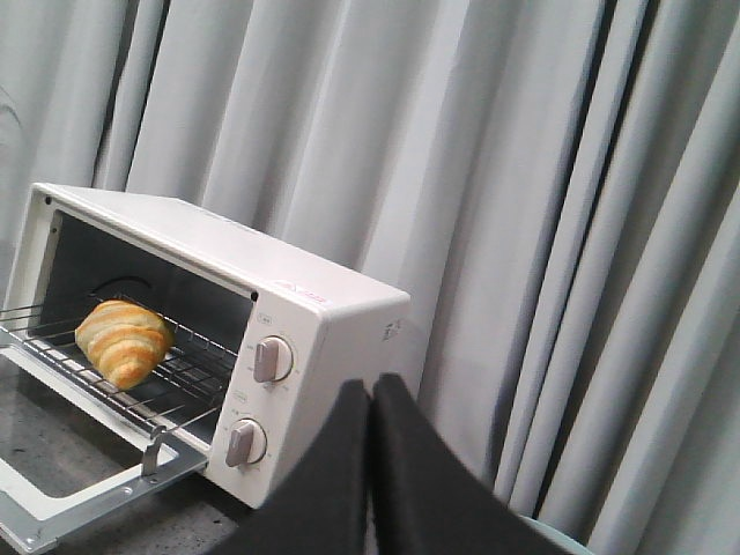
foreground pick, the spot at (x=322, y=353) vs the spot at (x=571, y=274): The spot at (x=322, y=353).
foreground pick, the spot at (x=113, y=472) vs the spot at (x=657, y=308): The spot at (x=113, y=472).
foreground pick, the spot at (x=648, y=342) vs the spot at (x=433, y=473): The spot at (x=433, y=473).
the spot at (x=657, y=308) / the spot at (x=648, y=342) distance: 40 millimeters.
